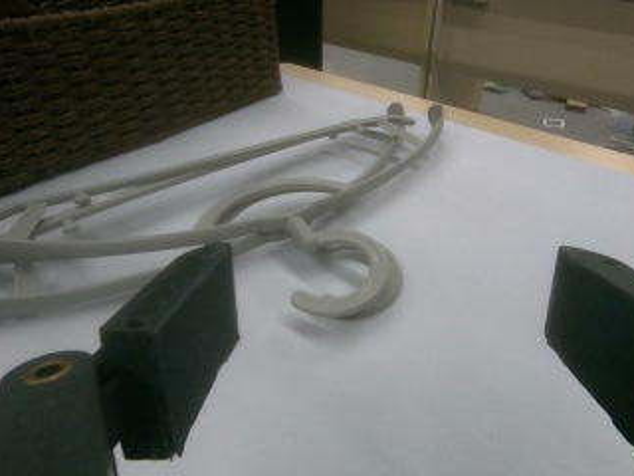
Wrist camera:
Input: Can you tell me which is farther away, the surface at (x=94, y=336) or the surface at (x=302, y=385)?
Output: surface at (x=94, y=336)
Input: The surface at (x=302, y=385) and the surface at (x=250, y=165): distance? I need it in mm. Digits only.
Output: 238
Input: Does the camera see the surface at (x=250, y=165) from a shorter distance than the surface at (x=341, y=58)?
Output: Yes.
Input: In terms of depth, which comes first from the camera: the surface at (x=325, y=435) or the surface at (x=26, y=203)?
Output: surface at (x=325, y=435)
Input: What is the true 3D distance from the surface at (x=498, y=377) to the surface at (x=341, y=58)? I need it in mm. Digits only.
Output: 1984
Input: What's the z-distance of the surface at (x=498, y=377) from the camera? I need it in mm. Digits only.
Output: 212
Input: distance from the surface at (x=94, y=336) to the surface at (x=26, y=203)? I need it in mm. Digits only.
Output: 160
